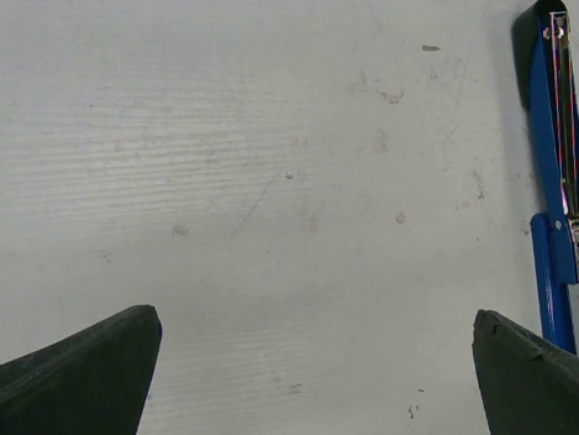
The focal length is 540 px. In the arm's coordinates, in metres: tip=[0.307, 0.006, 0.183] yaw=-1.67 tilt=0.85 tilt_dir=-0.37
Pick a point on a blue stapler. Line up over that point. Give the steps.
Blue stapler: pixel (563, 231)
Where the gripper would land: (239, 264)
Offset right in the image ~ 0.211 m
Offset up in the image ~ 0.021 m
Image right, in the arm's axes = (cos(yaw), sin(yaw)) = (cos(-1.67), sin(-1.67)) = (-0.099, -0.995)
Image up, in the arm's axes = (-sin(yaw), cos(yaw)) = (0.995, -0.099)
Move = offset right * image right + offset up * image up = 0.211 * (-0.099, -0.995) + 0.021 * (0.995, -0.099) = (0.000, -0.212) m
Target = tip + move = (0.307, 0.006) + (0.000, -0.212) = (0.307, -0.206) m
Distance to move = sqrt(0.000**2 + (-0.212)**2) = 0.212 m
Lined up before moving (within 0.02 m)? 0.212 >= 0.02, so no
